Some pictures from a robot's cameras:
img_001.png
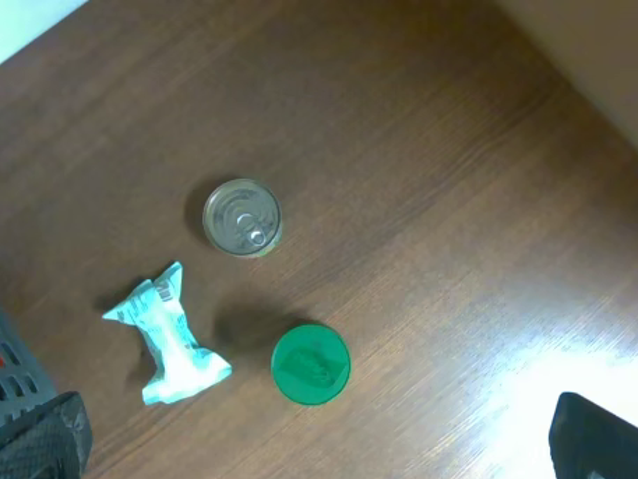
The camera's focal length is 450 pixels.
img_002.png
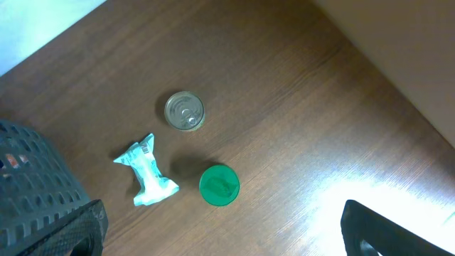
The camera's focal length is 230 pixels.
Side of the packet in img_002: left.
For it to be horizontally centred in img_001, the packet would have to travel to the right.
